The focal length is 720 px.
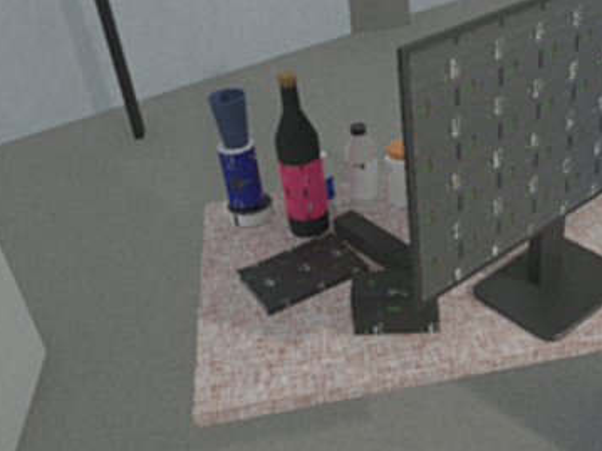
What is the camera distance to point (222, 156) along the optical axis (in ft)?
4.29

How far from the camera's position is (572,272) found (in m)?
1.11

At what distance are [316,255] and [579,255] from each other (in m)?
0.44

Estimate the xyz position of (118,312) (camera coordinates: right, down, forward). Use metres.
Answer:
(-0.594, 0.285, 2.482)

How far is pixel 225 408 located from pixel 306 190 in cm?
41.0

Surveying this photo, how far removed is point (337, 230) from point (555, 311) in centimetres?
41.3

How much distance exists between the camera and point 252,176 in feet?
4.36

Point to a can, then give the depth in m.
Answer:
[252, 213], 1.347 m

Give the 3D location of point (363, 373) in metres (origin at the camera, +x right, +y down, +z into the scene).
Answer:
(0.088, 0.207, 1.020)

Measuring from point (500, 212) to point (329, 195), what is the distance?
49.0 centimetres

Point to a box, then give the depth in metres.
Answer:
(389, 304), 1.041 metres

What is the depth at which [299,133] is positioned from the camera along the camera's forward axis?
120.7cm

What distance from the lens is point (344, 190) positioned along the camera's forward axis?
1434 millimetres

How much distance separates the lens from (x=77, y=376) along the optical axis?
88.87 inches

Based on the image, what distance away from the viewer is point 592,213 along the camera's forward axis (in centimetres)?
125.2

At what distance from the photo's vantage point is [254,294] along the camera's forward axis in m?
1.20

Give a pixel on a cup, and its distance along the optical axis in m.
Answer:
(230,116), 1.256 m

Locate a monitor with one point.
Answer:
[539,134]
